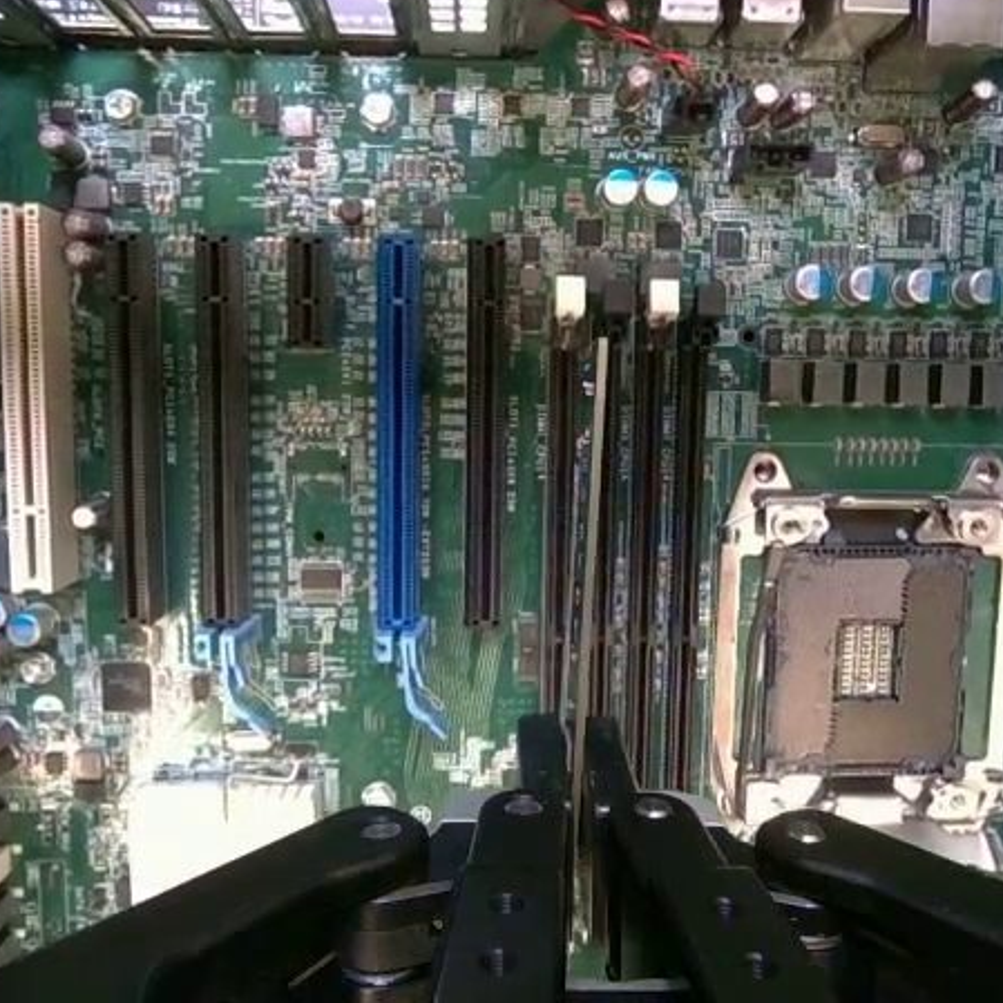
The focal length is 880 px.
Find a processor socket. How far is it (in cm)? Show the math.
Pixel: (872, 655)
Opposite edges: (865, 494), (865, 812)
Size in pixels = 812 - 494 = 318 px
Physical size ≈ 8.0 cm
Distance from the camera = focal length × physical size / size in pixels = 880 × 8.0 / 318 = 22.1 cm
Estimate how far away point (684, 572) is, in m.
0.214
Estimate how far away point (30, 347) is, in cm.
19.1
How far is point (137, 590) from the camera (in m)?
0.203
